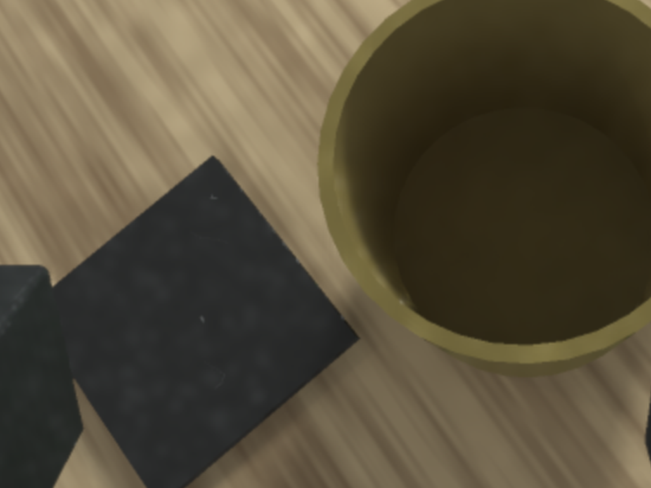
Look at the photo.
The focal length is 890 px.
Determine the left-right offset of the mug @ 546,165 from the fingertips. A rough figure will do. Looks like 0.04 m right.
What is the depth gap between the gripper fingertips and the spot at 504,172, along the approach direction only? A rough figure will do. Approx. 0.13 m.
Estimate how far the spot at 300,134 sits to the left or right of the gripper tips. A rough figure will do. Estimate: 0.03 m left.
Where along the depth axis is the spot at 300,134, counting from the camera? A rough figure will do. 0.25 m.
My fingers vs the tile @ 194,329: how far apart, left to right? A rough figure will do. Approximately 0.05 m left.
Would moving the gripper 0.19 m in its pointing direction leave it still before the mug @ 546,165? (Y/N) N
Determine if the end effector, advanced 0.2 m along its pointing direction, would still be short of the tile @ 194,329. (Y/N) N
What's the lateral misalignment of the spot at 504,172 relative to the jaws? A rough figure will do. Close to 0.03 m right.
